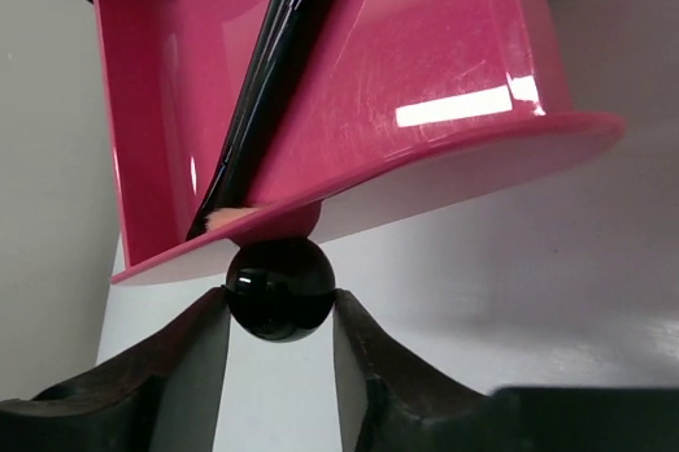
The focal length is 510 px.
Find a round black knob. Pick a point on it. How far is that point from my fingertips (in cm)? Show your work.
Where the fingertips would meet: pixel (279, 302), depth ≈ 14.9 cm
Round black knob: pixel (281, 279), depth ≈ 13.7 cm
Ahead = object depth - fingertip depth = 13.7 - 14.9 = -1.2 cm
Right of the fingertips ≈ 0.1 cm
Down from the fingertips ≈ -0.8 cm
Straight-line distance = sqrt(ahead^2 + right^2 + down^2) = sqrt((-1.2)^2 + 0.1^2 + (-0.8)^2) = 1.4 cm
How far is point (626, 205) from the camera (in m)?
0.183
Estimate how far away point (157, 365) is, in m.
0.089
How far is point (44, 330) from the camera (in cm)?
70.2
